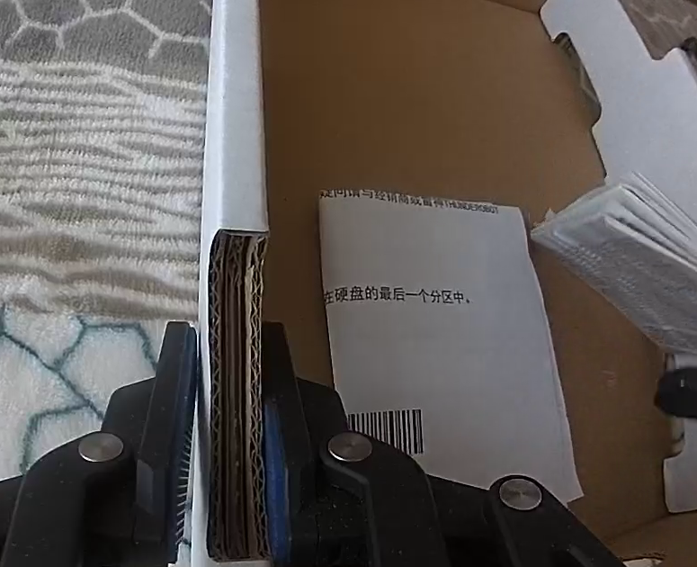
1. is the spot at (301, 366) more distant from the lens than the shallow cardboard box located at (417, 89)
Yes or no?
No
2. From this vantage point, how far off is the spot at (373, 451), in cm?
8.4
3. The spot at (412, 471): more than 20cm from the lens or not? Yes or no?
No
4. For this image, determine the depth of the spot at (233, 131). Give it in cm.
10.3
